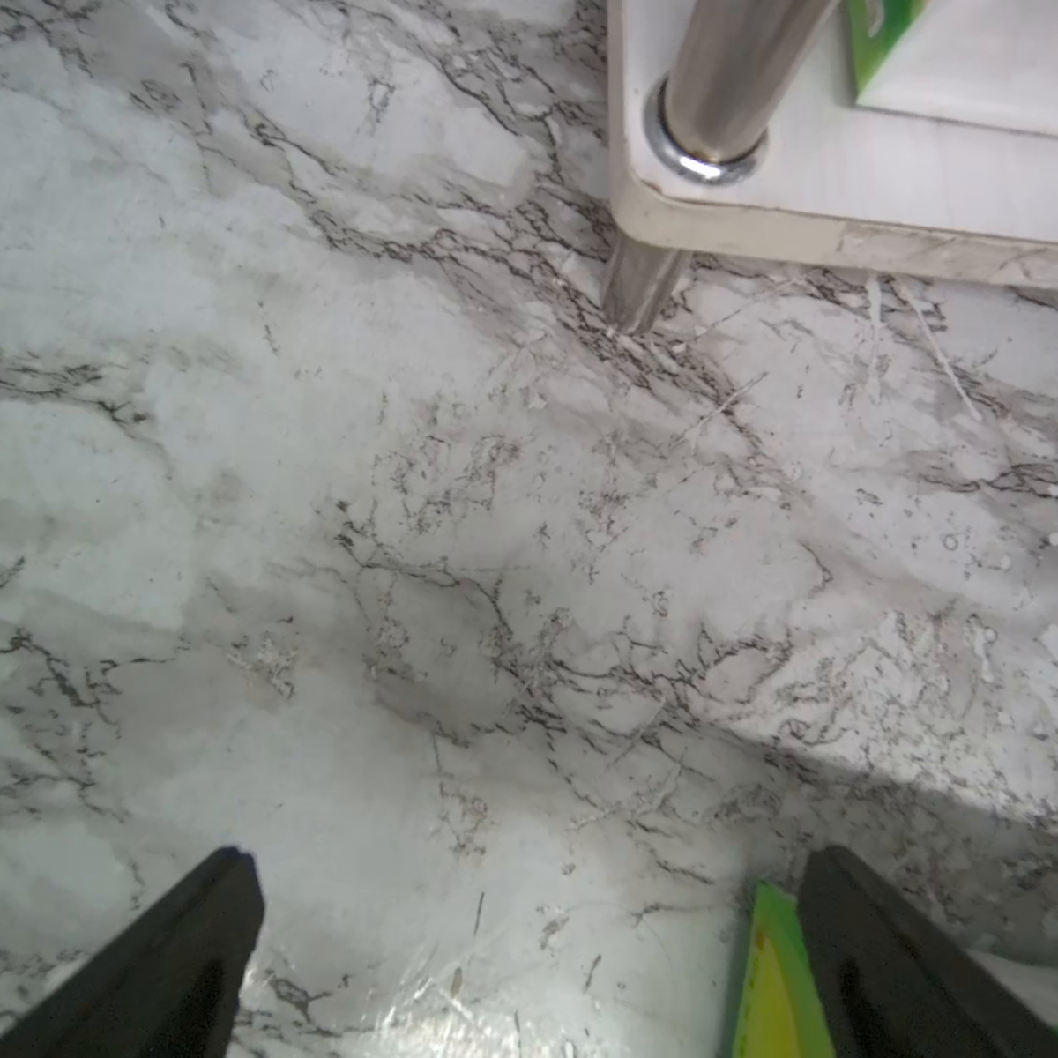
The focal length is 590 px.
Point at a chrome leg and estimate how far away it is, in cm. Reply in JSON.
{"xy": [645, 270], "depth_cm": 17.0}
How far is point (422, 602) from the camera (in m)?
0.17
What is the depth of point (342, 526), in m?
0.17
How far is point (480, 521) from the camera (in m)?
0.18
